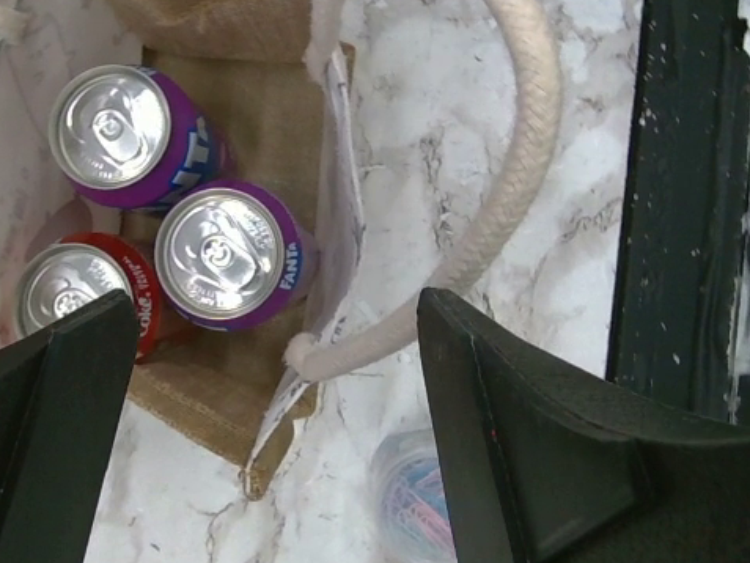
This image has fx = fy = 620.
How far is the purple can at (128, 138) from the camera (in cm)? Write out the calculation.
Physical size ≈ 6.1 cm
Edges: (71, 179), (186, 97)
Size in the image = √((186 - 71)² + (179 - 97)²) = 141 px
Depth = focal length · physical size / size in the image = 620 · 6.1 / 141 = 26.8 cm
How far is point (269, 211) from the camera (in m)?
0.255
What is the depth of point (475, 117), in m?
0.361
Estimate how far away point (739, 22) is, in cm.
35.0
